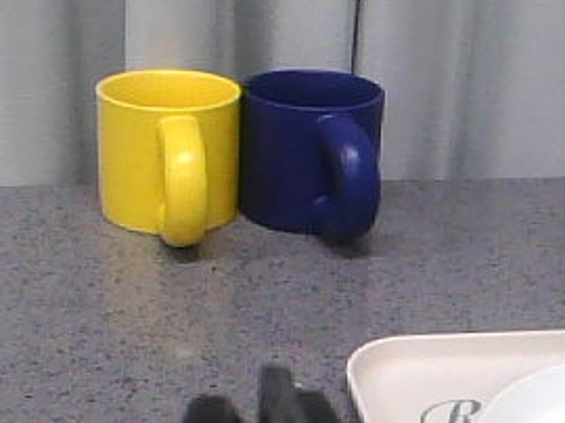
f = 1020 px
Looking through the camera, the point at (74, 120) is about 27 in away.
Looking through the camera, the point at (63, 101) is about 27 in away.
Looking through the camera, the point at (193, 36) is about 26 in away.
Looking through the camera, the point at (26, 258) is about 23 in away.
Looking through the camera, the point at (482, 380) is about 19 in away.
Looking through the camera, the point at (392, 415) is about 18 in away.
